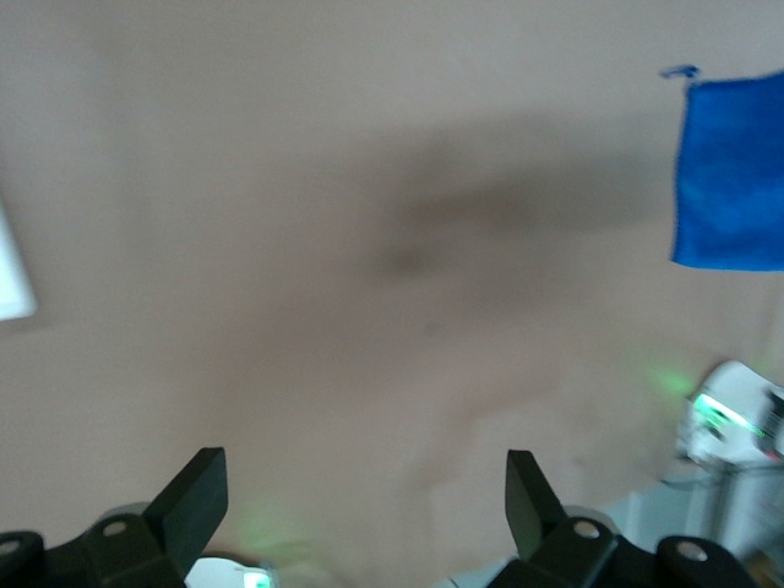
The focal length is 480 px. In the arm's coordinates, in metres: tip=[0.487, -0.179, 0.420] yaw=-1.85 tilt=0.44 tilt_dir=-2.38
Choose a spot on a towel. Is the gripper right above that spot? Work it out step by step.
Towel: pixel (730, 159)
Spot straight below the gripper: (244, 252)
Gap right in the picture ≈ 0.349 m
Gap up in the picture ≈ 0.097 m
Picture right, in the arm's axes = (cos(yaw), sin(yaw)) = (cos(-1.85), sin(-1.85)) = (-0.276, -0.961)
Picture up, in the arm's axes = (-sin(yaw), cos(yaw)) = (0.961, -0.276)
Move = gap right × picture right + gap up × picture up = 0.349 × (-0.276, -0.961) + 0.097 × (0.961, -0.276) = (-0.003, -0.362) m
Goal = tip + move = (0.487, -0.179) + (-0.003, -0.362) = (0.484, -0.541) m
Length of the move = √((-0.003)² + (-0.362)²) = 0.362 m
Lined up (within 0.02 m)? 0.362 ≥ 0.02, so no
